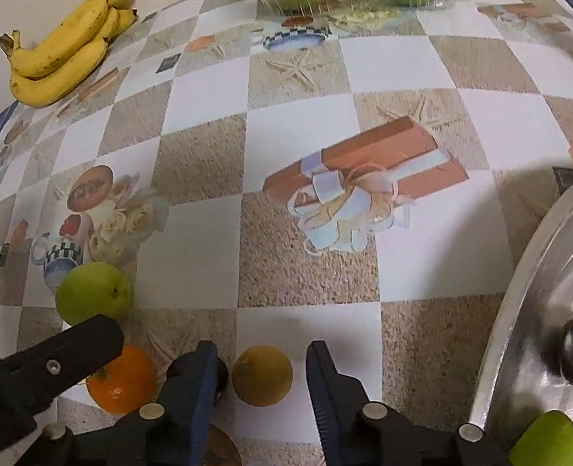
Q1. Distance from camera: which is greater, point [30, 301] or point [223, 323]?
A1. Probably point [30, 301].

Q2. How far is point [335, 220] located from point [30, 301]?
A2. About 23.1 cm, straight-line.

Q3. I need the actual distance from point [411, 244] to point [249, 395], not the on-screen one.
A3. Around 9.4 cm, point to point.

